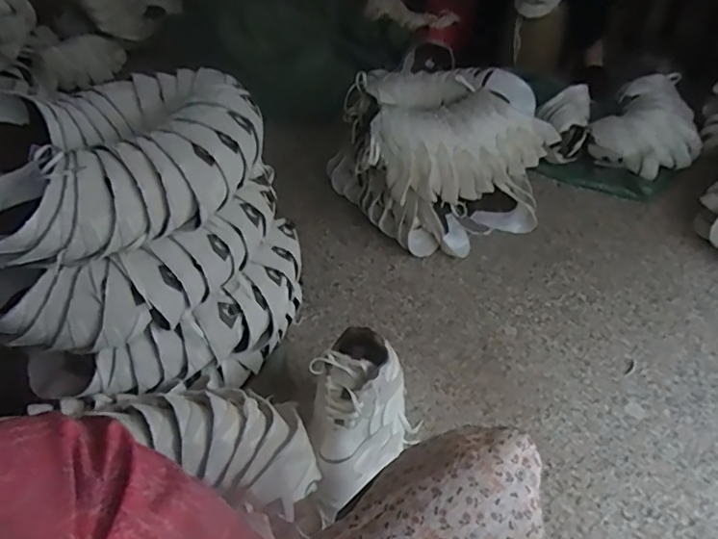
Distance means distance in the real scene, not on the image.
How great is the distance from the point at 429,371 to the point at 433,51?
50.79 inches

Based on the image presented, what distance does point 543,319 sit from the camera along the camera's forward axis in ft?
3.67

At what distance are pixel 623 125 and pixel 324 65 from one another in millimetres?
839

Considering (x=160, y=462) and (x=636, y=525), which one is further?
(x=636, y=525)

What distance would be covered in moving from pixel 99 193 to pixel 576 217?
43.77 inches

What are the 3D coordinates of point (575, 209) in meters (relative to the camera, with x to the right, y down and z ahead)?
(0.550, -0.153, 1.402)

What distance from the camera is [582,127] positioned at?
4.865 ft

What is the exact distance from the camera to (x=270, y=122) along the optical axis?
1.58 metres

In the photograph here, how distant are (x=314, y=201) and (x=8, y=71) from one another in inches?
40.97

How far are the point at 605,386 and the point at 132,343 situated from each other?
2.665ft

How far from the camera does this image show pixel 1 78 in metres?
1.65

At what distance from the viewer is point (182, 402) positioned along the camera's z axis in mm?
798

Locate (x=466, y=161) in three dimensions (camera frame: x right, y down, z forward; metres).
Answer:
(0.237, -0.239, 1.216)

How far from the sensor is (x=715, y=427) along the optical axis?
37.11 inches

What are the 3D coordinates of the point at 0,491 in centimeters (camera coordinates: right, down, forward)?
(-15.6, 9.7, 24.0)

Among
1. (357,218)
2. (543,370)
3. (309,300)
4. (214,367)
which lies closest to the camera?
(214,367)

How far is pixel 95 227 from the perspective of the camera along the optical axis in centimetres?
69.0

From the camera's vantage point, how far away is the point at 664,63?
82.95 inches

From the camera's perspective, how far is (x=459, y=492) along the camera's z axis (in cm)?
40.9

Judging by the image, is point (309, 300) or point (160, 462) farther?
point (309, 300)

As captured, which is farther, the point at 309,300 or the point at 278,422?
the point at 309,300

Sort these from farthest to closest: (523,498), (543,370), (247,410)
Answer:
(543,370)
(247,410)
(523,498)

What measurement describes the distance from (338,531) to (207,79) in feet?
2.35
